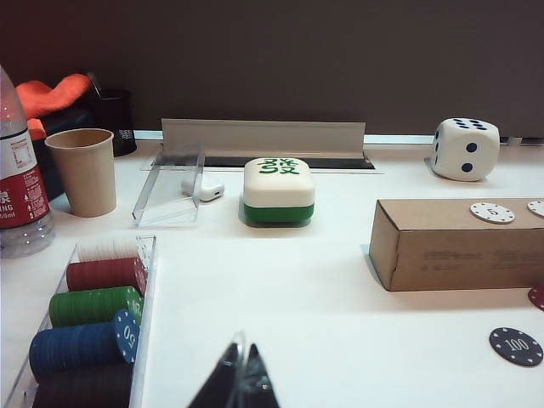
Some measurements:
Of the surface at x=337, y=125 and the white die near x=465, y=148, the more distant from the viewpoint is the surface at x=337, y=125.
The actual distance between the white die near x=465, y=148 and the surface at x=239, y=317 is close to 44.7 cm.
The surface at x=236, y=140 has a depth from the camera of 71.1 cm.
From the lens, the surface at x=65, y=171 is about 44.7 cm away.
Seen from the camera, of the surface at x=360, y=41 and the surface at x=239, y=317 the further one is the surface at x=360, y=41.
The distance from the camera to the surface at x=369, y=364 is 29.3 cm.
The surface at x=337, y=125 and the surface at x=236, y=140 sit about 18.8 cm from each other.
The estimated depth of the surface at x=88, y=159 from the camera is 44.4 cm.
